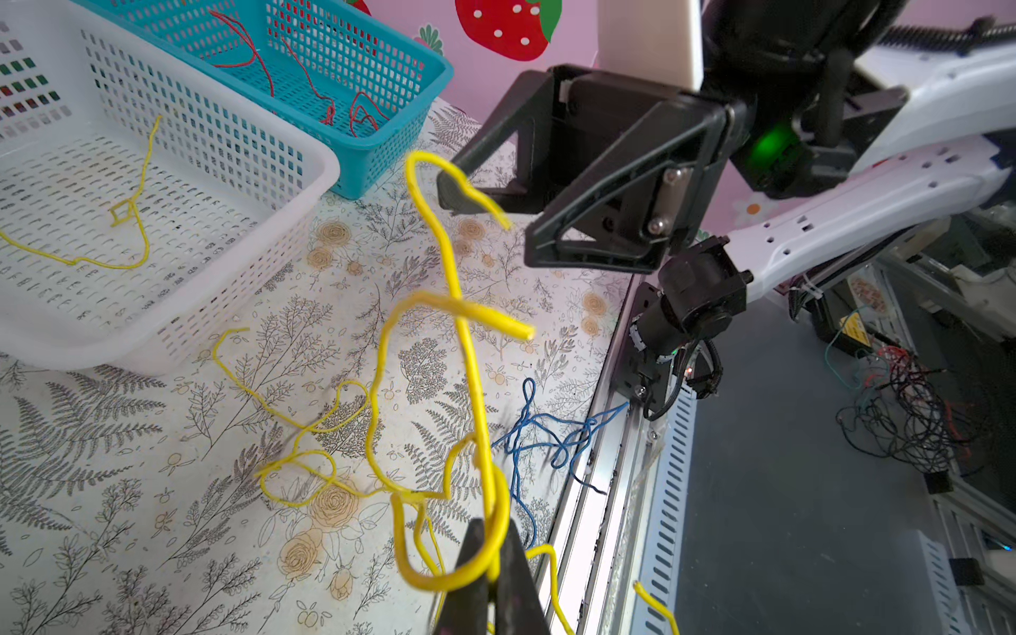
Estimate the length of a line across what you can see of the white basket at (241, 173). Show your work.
Physical size ≈ 28.9 cm
Edges: (169, 54), (169, 371)
Apparent size = 371 - 54 = 317 px
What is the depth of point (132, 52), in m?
0.35
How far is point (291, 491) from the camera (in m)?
0.29
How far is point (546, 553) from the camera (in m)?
0.33
